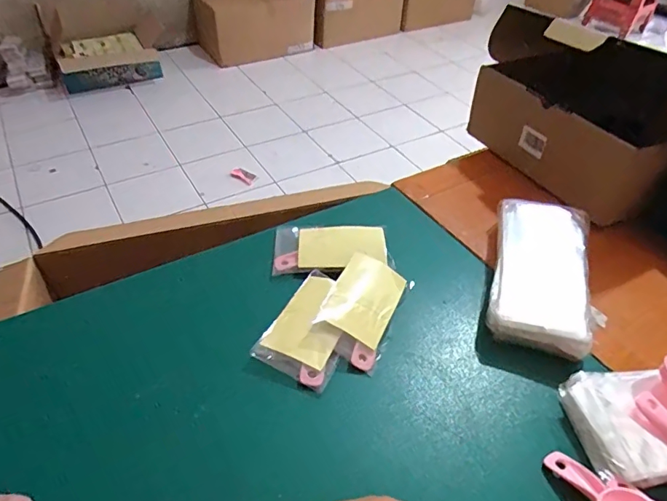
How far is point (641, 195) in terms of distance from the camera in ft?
1.726

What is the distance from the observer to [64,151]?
1.994 metres

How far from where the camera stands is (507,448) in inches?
14.60

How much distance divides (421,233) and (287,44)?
2499mm

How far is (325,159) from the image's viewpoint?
208.4 cm

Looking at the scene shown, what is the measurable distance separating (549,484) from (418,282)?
0.684 feet

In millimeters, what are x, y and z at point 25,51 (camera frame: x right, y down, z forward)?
(-1510, -977, 2329)

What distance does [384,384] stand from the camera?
1.321 feet

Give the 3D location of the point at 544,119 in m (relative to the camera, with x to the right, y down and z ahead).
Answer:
(0.259, -0.161, 0.583)

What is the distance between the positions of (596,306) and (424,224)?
0.197m

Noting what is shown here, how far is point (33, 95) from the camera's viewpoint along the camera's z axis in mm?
2291

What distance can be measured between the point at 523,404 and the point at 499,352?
51mm

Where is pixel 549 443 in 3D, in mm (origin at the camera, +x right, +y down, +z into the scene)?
(169, 151, 372)

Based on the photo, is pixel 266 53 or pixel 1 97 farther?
pixel 266 53

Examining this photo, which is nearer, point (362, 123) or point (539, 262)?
point (539, 262)

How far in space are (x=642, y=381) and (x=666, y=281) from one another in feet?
0.543

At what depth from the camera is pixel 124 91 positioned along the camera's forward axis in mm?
2337

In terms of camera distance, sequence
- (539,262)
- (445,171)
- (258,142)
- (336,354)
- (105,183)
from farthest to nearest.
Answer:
(258,142) → (105,183) → (445,171) → (539,262) → (336,354)

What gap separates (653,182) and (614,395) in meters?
0.262

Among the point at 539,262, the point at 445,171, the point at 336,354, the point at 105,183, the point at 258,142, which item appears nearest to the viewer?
the point at 336,354

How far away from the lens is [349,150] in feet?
6.982

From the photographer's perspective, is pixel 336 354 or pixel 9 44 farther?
pixel 9 44

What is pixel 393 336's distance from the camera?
0.436m
